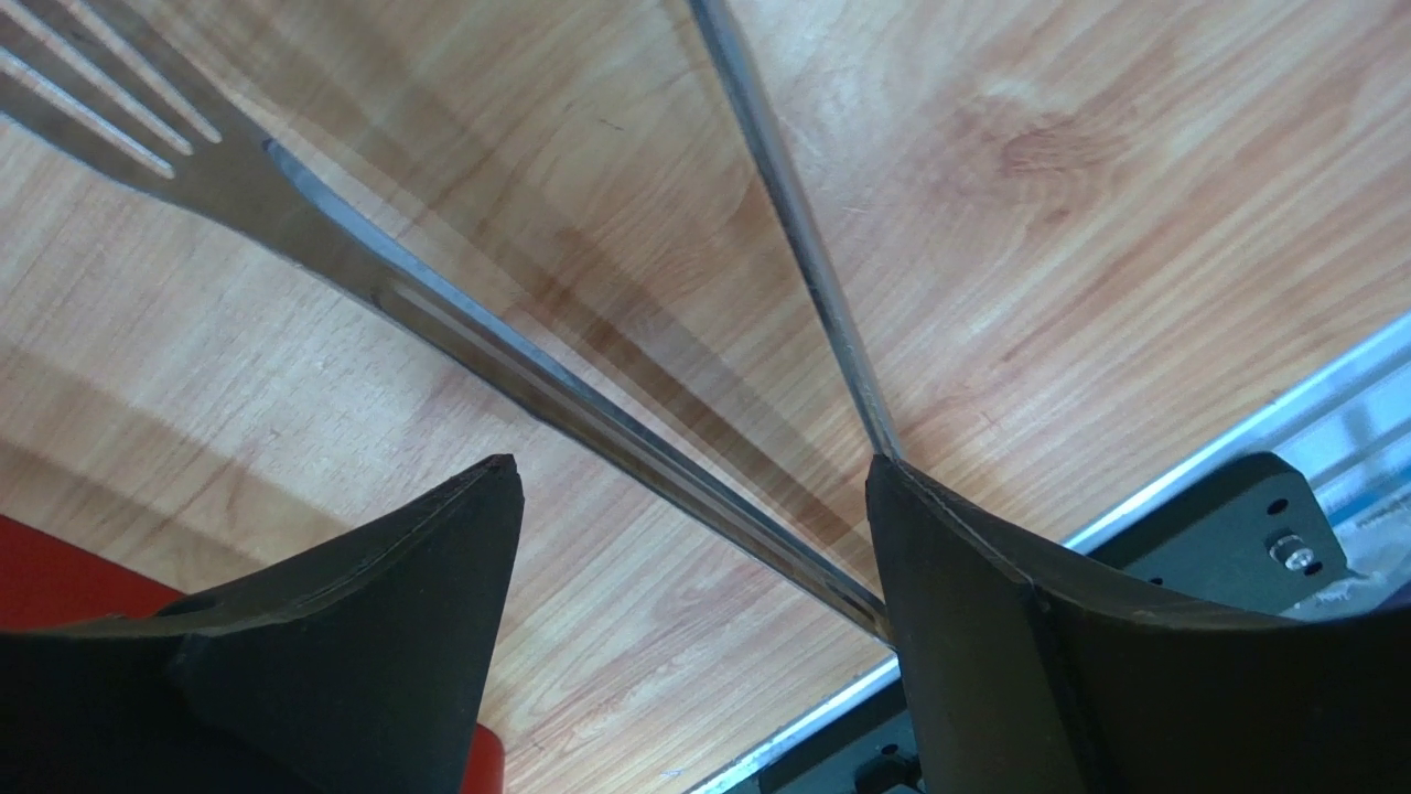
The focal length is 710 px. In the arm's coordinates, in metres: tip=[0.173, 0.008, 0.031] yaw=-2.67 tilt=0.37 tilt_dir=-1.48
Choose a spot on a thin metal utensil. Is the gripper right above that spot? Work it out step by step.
Thin metal utensil: at (207, 163)
Spot straight below the gripper: (680, 419)
Offset right in the image ≈ -0.083 m
Offset up in the image ≈ 0.065 m
Image right, in the arm's axes = (cos(yaw), sin(yaw)) = (cos(-2.67), sin(-2.67)) = (-0.891, -0.454)
Image up, in the arm's axes = (-sin(yaw), cos(yaw)) = (0.454, -0.891)
Move = offset right · image right + offset up · image up = -0.083 · (-0.891, -0.454) + 0.065 · (0.454, -0.891) = (0.103, -0.020) m
Goal = tip + move = (0.173, 0.008) + (0.103, -0.020) = (0.276, -0.012) m
Distance to move = √(0.103² + (-0.020)²) = 0.105 m
Lined up (within 0.02 m)? 0.105 ≥ 0.02, so no
